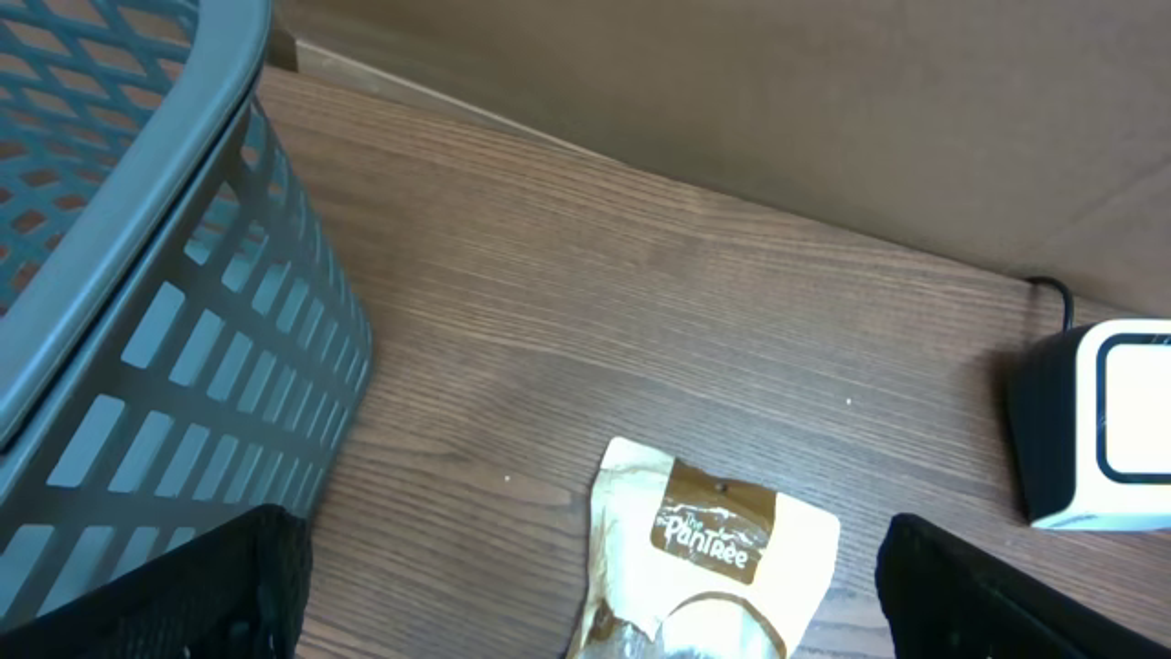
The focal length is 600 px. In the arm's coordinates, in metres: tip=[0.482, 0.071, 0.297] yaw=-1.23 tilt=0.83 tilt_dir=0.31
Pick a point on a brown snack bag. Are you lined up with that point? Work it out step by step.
Brown snack bag: pixel (714, 550)
Where the gripper would land if lowered straight down: (569, 560)
Gap right in the picture ≈ 0.086 m
Gap up in the picture ≈ 0.006 m
Picture right, in the arm's axes = (cos(yaw), sin(yaw)) = (cos(-1.23), sin(-1.23)) = (0.334, -0.942)
Picture up, in the arm's axes = (-sin(yaw), cos(yaw)) = (0.942, 0.334)
Move = gap right · picture right + gap up · picture up = 0.086 · (0.334, -0.942) + 0.006 · (0.942, 0.334) = (0.034, -0.079) m
New position = tip + move = (0.482, 0.071) + (0.034, -0.079) = (0.516, -0.008) m
Distance to move = √(0.034² + (-0.079)²) = 0.086 m
Lined up (within 0.02 m)? 0.086 ≥ 0.02, so no
